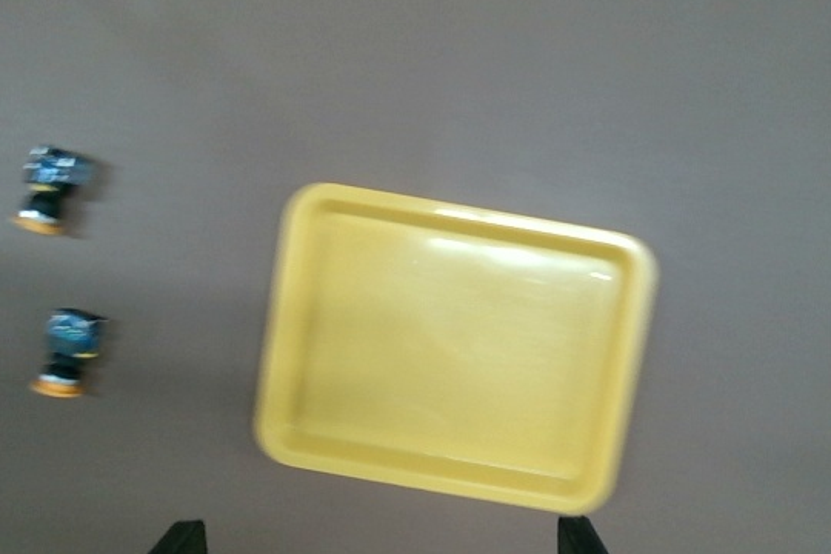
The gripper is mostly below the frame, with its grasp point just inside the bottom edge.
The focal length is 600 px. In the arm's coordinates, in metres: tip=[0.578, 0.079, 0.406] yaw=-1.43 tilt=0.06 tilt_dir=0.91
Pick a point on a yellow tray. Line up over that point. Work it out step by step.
Yellow tray: at (454, 347)
Going straight down, the gripper lands at: (425, 343)
Gap right in the picture: about 0.028 m
Gap up in the picture: about -0.003 m
Picture right, in the arm's axes = (cos(yaw), sin(yaw)) = (cos(-1.43), sin(-1.43)) = (0.140, -0.990)
Picture up, in the arm's axes = (-sin(yaw), cos(yaw)) = (0.990, 0.140)
Move = gap right * picture right + gap up * picture up = 0.028 * (0.140, -0.990) + (-0.003) * (0.990, 0.140) = (0.001, -0.028) m
Target = tip + move = (0.578, 0.079) + (0.001, -0.028) = (0.579, 0.051) m
Length of the move = sqrt(0.001^2 + (-0.028)^2) = 0.028 m
Lined up before moving (within 0.02 m)? 0.028 >= 0.02, so no
